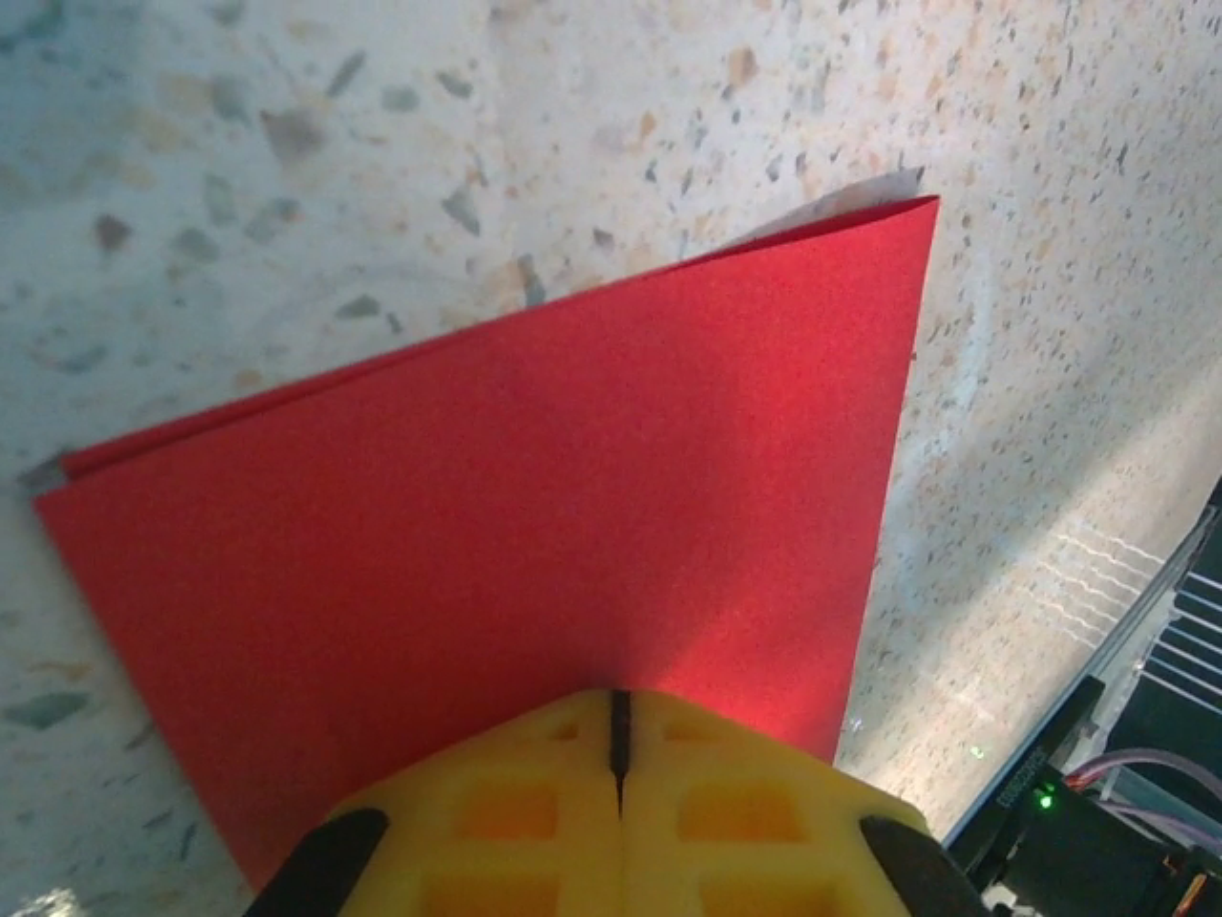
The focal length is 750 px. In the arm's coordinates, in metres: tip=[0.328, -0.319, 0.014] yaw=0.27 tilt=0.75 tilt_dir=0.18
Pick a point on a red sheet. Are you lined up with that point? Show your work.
Red sheet: at (340, 572)
Going straight down, the gripper lands at: (619, 729)
Offset right in the image ≈ -0.028 m
Offset up in the image ≈ 0.040 m
Image right, in the arm's axes = (cos(yaw), sin(yaw)) = (cos(0.27), sin(0.27)) = (0.964, 0.267)
Image up, in the arm's axes = (-sin(yaw), cos(yaw)) = (-0.267, 0.964)
Move = offset right · image right + offset up · image up = -0.028 · (0.964, 0.267) + 0.040 · (-0.267, 0.964) = (-0.038, 0.031) m
Target = tip + move = (0.328, -0.319) + (-0.038, 0.031) = (0.290, -0.288) m
Length of the move = √((-0.038)² + 0.031²) = 0.049 m
Lined up (within 0.02 m)? 0.049 ≥ 0.02, so no
